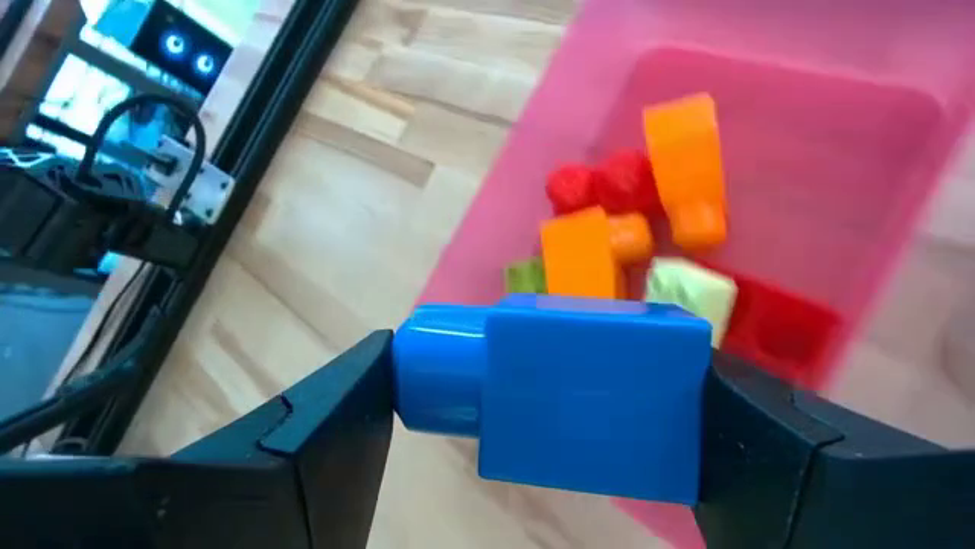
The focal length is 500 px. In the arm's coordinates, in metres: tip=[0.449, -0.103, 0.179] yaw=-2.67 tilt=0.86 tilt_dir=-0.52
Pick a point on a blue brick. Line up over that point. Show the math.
Blue brick: at (564, 388)
Spot straight below the gripper: (533, 358)
Offset right in the picture ≈ 0.014 m
Offset up in the picture ≈ -0.010 m
Picture right, in the arm's axes = (cos(yaw), sin(yaw)) = (cos(-2.67), sin(-2.67)) = (-0.891, -0.454)
Picture up, in the arm's axes = (-sin(yaw), cos(yaw)) = (0.454, -0.891)
Move = offset right × picture right + offset up × picture up = 0.014 × (-0.891, -0.454) + (-0.010) × (0.454, -0.891) = (-0.017, 0.003) m
Target = tip + move = (0.449, -0.103) + (-0.017, 0.003) = (0.432, -0.100) m
Distance to move = √((-0.017)² + 0.003²) = 0.017 m
Lined up before moving (within 0.02 m)? 0.017 < 0.02, so yes
